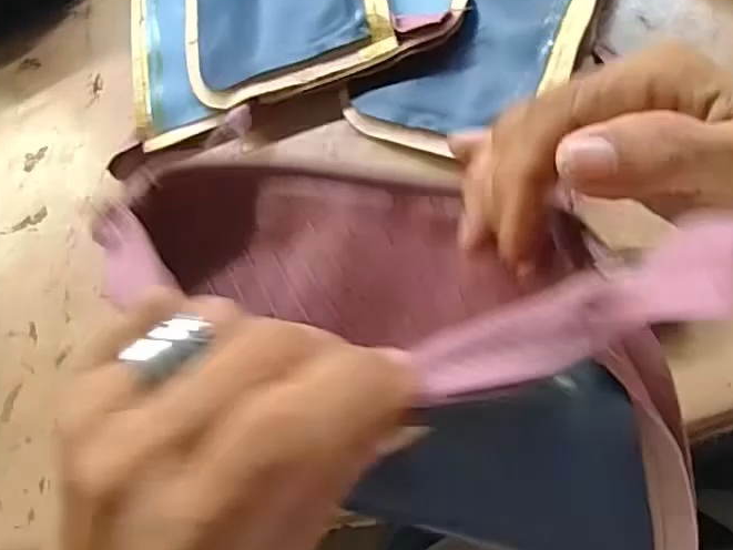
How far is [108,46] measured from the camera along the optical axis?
1.440 ft

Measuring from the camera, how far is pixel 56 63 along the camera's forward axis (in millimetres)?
448

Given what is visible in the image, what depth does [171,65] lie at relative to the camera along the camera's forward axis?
1.281 feet

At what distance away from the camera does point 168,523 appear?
0.377ft

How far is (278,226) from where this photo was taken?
0.232 meters

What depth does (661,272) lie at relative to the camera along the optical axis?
5.26 inches

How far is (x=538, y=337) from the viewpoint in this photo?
13.9 cm

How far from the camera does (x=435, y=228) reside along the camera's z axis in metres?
0.220
